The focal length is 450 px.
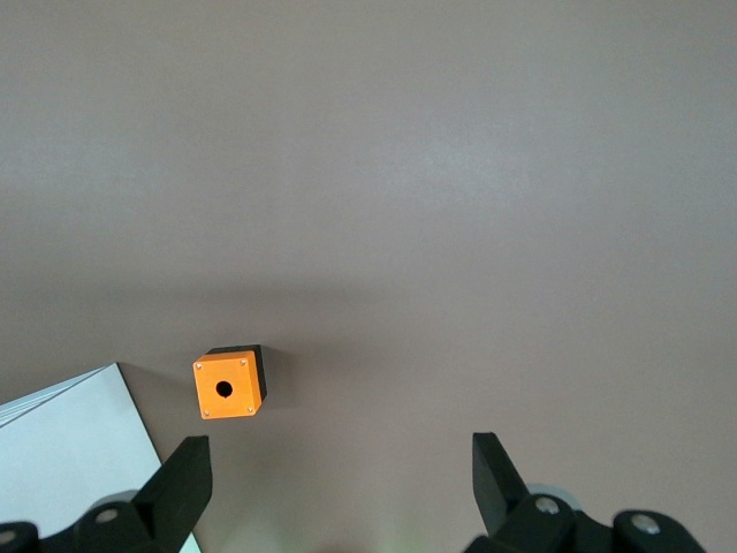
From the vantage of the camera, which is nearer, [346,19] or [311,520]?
[346,19]

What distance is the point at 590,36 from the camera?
55.5 centimetres

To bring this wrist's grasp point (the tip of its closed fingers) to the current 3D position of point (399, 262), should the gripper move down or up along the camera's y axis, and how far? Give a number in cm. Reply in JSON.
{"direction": "up", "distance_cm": 8.2}

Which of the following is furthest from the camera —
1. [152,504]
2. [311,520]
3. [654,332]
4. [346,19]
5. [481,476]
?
[311,520]

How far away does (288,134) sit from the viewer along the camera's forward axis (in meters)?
0.584

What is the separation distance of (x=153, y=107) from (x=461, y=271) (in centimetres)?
46.3

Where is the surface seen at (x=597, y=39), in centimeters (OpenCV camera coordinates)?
(28.4, -30.0, 55.5)

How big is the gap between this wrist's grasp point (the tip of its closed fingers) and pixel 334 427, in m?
0.506

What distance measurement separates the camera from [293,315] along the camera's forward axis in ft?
2.033

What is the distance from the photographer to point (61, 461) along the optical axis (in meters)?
0.481

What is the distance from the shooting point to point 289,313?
61.9 centimetres

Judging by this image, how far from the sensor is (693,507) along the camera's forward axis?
0.646 m

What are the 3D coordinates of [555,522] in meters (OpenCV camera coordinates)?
(0.041, 0.054, 0.097)

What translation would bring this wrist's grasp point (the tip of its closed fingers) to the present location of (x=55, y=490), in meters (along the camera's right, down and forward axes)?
(-0.318, 0.162, 0.297)

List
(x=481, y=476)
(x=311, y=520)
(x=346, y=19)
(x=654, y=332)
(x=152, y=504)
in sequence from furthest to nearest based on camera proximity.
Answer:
(x=311, y=520) > (x=654, y=332) > (x=346, y=19) > (x=481, y=476) > (x=152, y=504)

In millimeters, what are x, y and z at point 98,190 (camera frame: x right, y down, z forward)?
(-371, -119, 602)

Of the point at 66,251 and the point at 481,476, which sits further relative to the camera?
the point at 66,251

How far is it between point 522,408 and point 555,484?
0.427 feet

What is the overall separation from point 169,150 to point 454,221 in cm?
39.1

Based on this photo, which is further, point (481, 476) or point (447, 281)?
point (447, 281)

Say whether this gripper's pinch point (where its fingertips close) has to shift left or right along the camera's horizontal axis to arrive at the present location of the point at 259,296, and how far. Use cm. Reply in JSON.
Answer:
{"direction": "left", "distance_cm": 14.3}

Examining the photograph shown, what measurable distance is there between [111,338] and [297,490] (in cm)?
35.0

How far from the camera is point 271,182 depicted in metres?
0.594

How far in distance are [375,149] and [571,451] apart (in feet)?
1.666

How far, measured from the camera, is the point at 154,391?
25.22 inches

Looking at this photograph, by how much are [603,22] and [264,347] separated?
612 mm

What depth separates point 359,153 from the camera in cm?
58.5
